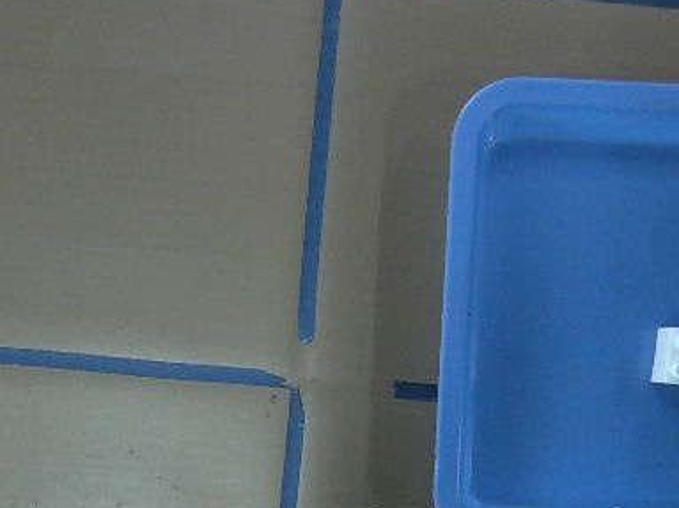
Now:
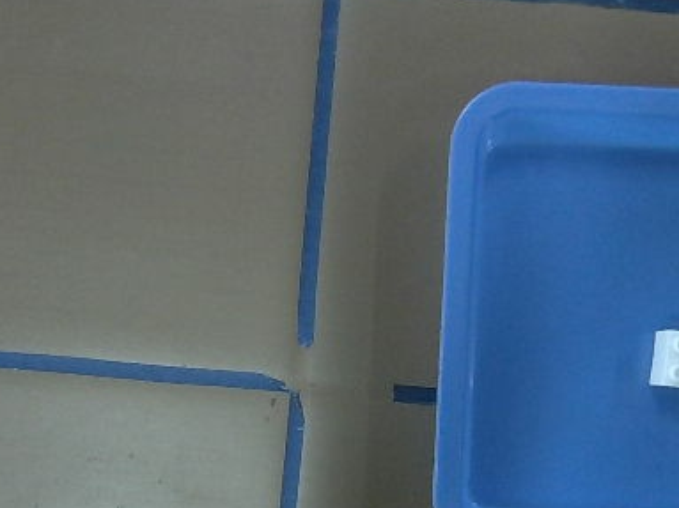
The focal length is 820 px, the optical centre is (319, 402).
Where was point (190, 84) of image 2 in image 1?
[191, 78]
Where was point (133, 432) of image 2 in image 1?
[134, 429]
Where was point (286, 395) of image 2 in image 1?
[287, 392]
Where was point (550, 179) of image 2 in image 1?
[552, 175]
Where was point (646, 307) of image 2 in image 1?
[648, 304]
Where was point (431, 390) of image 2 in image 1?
[432, 386]
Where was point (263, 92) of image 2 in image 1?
[264, 87]
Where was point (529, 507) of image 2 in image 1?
[530, 504]
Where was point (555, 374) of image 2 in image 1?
[557, 371]
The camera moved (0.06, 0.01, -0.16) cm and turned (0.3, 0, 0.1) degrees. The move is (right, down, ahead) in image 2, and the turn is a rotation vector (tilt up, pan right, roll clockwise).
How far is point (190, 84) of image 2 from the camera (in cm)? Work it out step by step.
Same point in image 1: (191, 78)
Lens distortion: small
Without the rotation = (191, 78) rotated by (-0.3, 0, -0.1) degrees = (191, 83)
Disparity in x = 191 − 190 = 1 px, too small to triangulate
Depth by eye ≈ 48.2 cm
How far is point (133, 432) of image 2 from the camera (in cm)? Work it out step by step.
Same point in image 1: (134, 429)
Lens distortion: small
Without the rotation = (134, 429) rotated by (-0.3, 0, -0.1) degrees = (134, 434)
Disparity in y = 434 − 432 = 2 px, too small to triangulate
Depth by eye ≈ 49.2 cm
